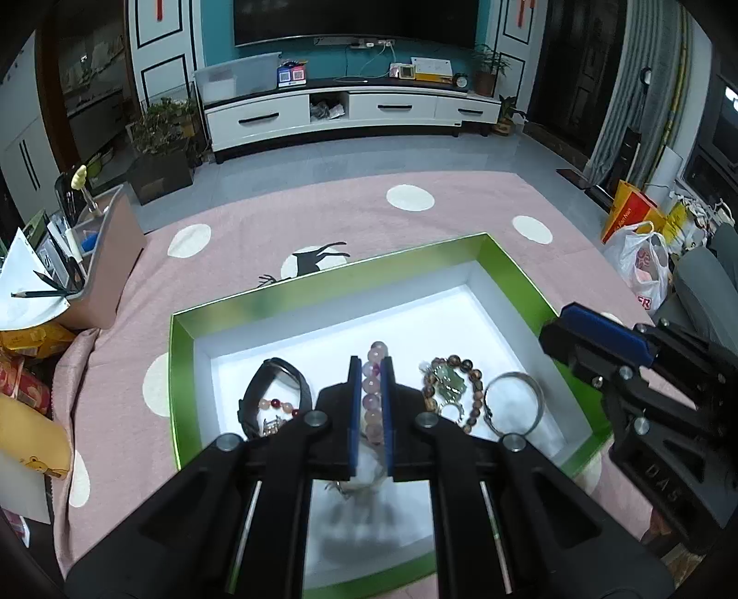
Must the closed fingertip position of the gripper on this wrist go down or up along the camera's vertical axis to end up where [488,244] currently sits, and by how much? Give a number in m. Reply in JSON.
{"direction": "up", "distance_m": 0.079}

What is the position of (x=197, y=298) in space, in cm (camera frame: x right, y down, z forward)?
(-19.0, 0.7, 27.3)

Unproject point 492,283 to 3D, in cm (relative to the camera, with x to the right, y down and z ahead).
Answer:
(11.8, -0.8, 25.2)

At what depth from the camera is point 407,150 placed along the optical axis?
1.573 metres

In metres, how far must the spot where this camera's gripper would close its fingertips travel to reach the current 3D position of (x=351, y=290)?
0.105

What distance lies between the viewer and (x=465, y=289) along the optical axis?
0.291 m

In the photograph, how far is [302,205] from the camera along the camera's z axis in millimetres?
381

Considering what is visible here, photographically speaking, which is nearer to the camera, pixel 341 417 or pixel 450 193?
pixel 341 417

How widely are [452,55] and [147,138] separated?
2175 millimetres

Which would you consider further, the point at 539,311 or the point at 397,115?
the point at 397,115

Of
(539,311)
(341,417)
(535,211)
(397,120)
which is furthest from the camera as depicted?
(397,120)

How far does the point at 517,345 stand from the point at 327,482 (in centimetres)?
20.1

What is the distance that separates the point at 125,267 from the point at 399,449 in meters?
0.403

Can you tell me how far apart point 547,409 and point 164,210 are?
64.02 inches

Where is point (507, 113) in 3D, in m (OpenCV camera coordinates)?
(1.222, -1.573, 1.906)

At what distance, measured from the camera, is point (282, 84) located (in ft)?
4.122

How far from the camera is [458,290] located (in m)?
0.290

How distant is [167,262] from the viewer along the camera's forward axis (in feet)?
1.001

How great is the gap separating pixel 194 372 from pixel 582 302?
16.75 inches

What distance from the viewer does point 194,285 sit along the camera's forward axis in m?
0.284

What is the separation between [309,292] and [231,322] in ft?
0.219

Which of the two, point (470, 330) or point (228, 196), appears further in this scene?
point (228, 196)

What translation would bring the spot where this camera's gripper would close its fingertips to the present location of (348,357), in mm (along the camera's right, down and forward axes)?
(-17, 21, 108)

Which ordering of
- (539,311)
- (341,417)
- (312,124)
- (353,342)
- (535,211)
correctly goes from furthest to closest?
(312,124), (535,211), (353,342), (539,311), (341,417)

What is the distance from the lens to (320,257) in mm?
318

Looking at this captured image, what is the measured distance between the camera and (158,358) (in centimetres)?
22.2

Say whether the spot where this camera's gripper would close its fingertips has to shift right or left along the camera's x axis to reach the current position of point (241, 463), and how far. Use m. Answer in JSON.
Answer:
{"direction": "left", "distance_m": 0.035}
